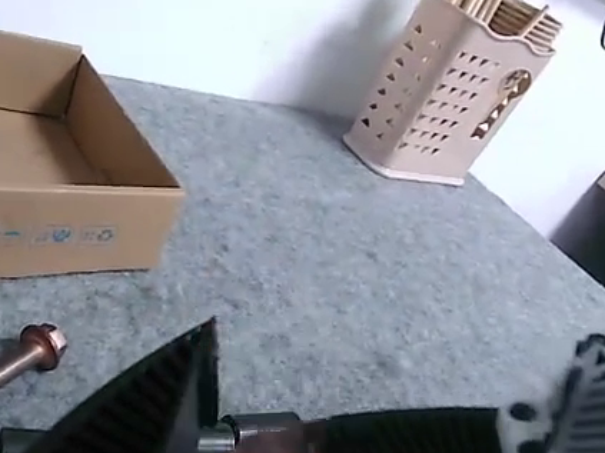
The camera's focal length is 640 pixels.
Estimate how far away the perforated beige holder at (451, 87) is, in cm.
56.6
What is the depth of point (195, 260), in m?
0.372
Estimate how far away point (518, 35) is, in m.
0.597
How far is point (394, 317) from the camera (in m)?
0.418
